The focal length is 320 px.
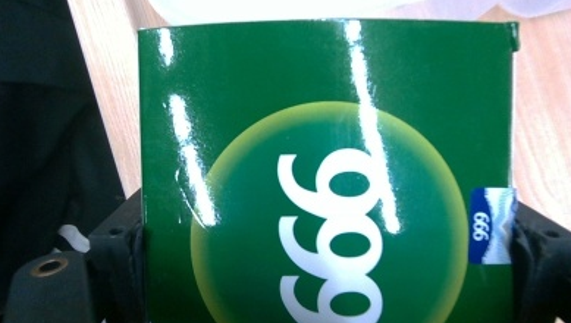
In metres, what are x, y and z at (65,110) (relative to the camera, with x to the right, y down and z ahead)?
(-0.172, -0.040, 0.248)

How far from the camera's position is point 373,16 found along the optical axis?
0.224 meters

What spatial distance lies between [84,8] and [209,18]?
0.257 ft

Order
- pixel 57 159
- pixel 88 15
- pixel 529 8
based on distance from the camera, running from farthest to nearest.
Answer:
pixel 57 159 → pixel 529 8 → pixel 88 15

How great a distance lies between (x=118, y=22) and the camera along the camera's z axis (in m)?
0.202

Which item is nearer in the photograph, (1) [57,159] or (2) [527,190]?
(2) [527,190]

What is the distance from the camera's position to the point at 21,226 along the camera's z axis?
0.845ft

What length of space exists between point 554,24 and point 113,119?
12.18 inches

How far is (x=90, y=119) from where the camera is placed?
0.264 m

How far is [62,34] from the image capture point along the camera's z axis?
0.773 ft

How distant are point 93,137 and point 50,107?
0.129 ft

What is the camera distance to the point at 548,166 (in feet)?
0.717

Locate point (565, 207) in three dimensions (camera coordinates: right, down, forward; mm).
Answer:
(192, 32, 217)

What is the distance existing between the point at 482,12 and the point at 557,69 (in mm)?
67

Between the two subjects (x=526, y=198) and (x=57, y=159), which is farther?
(x=57, y=159)

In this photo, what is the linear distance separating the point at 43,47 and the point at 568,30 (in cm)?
37.6

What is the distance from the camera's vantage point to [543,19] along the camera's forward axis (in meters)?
0.230

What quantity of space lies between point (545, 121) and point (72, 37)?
349 millimetres

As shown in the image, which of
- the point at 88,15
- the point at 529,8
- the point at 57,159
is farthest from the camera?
the point at 57,159

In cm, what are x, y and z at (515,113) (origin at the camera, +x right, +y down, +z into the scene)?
(15.9, -3.3, 22.0)

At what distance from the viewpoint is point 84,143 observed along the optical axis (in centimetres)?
26.8

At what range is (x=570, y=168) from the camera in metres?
0.220
